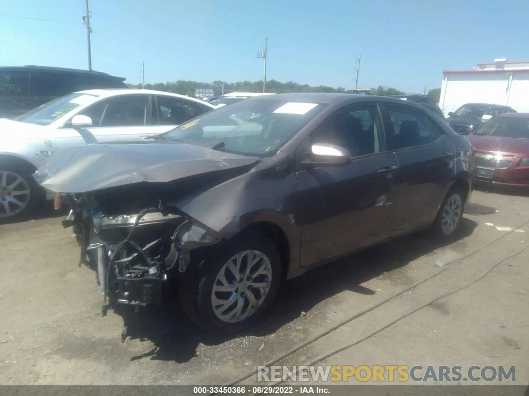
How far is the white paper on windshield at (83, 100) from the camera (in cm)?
599.2
